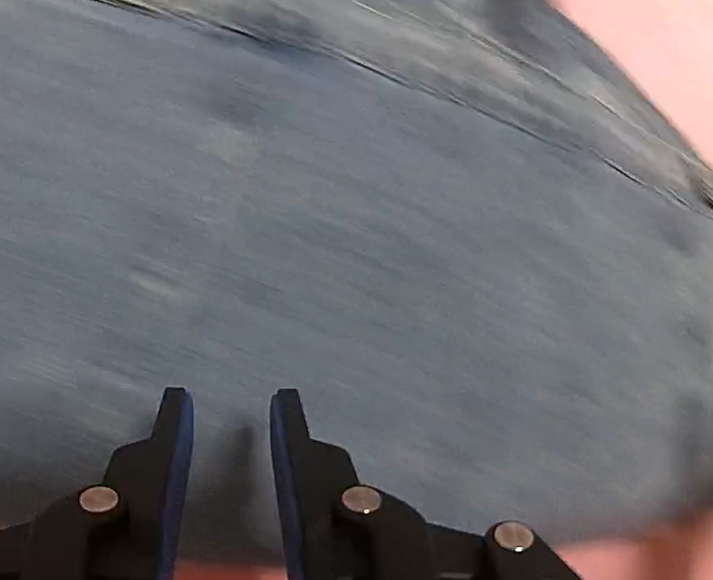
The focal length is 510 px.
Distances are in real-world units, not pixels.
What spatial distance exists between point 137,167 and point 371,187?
3.20 inches

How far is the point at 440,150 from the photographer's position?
0.20m

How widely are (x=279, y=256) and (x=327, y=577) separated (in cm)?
11.3

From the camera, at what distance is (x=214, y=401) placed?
128mm

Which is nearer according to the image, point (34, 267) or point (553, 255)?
point (34, 267)

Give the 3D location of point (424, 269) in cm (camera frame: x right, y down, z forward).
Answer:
(2.4, -0.7, 17.6)

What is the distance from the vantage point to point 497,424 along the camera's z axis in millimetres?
152

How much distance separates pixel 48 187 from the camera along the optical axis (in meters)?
0.14

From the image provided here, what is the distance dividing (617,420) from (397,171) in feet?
0.41

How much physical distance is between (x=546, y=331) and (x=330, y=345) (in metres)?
0.08

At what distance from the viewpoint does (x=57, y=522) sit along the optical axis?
0.06 metres

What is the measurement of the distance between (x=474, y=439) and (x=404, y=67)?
0.15 m

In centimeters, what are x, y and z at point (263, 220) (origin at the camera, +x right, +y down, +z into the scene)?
(-3.0, -2.2, 16.1)

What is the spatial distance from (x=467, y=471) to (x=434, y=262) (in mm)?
72

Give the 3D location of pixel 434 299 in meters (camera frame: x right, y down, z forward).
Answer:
(0.027, 0.003, 0.174)

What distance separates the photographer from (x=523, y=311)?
17.2 cm

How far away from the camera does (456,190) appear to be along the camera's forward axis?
0.19 metres

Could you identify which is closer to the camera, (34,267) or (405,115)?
(34,267)

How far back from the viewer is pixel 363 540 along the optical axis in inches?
2.69

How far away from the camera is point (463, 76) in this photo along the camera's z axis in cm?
21.1
